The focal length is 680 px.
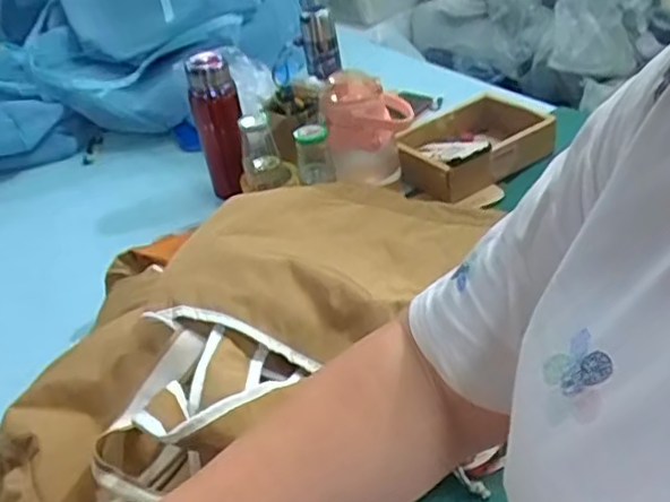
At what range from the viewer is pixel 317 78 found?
1.25 metres

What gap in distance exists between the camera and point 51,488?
613mm

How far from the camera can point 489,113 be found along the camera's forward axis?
1.29 meters

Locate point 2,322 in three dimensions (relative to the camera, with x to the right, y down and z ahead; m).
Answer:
(-0.631, 0.137, 1.300)

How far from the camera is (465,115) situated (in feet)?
4.14

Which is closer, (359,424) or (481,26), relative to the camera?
(359,424)

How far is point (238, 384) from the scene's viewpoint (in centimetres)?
61.6

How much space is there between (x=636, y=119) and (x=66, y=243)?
1.16m

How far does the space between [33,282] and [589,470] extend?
1.24 meters

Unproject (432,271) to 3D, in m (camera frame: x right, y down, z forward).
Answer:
(0.109, 0.023, 0.764)

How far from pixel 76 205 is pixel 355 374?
39.00 inches

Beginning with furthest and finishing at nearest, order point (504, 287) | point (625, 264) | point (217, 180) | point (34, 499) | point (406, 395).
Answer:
point (217, 180), point (34, 499), point (406, 395), point (504, 287), point (625, 264)

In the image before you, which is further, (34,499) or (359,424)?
(34,499)

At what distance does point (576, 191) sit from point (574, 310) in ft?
0.21

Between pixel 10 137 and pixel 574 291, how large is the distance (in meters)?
1.30

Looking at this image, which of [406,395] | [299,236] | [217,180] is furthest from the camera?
[217,180]

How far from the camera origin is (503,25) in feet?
7.88

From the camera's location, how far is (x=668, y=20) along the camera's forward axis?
7.226 ft

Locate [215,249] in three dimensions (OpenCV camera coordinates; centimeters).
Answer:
(-13.1, -0.2, 74.9)

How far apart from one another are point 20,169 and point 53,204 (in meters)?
0.13

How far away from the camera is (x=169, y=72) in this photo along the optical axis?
4.503 ft

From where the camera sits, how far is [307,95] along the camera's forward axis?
1.21m

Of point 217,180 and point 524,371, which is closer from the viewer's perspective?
point 524,371
